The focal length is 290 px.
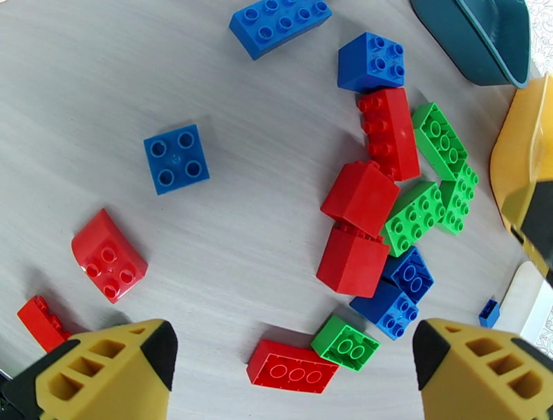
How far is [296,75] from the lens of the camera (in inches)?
7.36

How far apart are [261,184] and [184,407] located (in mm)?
191

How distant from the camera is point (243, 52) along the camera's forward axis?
0.566 feet

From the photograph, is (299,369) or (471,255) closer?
(299,369)

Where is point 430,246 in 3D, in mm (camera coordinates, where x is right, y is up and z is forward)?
(140, -38, 249)

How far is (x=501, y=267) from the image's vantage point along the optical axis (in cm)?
32.0

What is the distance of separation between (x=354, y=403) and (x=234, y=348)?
160 millimetres

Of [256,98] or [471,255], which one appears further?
[471,255]

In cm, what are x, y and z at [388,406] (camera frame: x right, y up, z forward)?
(12.5, -23.9, 26.5)

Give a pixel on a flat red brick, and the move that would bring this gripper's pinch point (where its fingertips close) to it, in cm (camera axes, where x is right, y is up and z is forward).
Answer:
[292,366], offset (0.4, -6.7, 9.7)

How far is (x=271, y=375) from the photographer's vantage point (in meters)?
0.18

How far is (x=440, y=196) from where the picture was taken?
21.2cm

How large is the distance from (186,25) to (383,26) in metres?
0.17

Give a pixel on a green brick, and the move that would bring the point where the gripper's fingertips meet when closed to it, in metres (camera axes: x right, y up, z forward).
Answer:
(344, 342), offset (0.045, -0.056, 0.113)

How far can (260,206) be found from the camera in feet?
0.62

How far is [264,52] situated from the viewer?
0.17 m

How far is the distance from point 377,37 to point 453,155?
0.415 ft

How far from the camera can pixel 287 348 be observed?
0.20 metres

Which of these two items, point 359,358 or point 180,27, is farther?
point 359,358
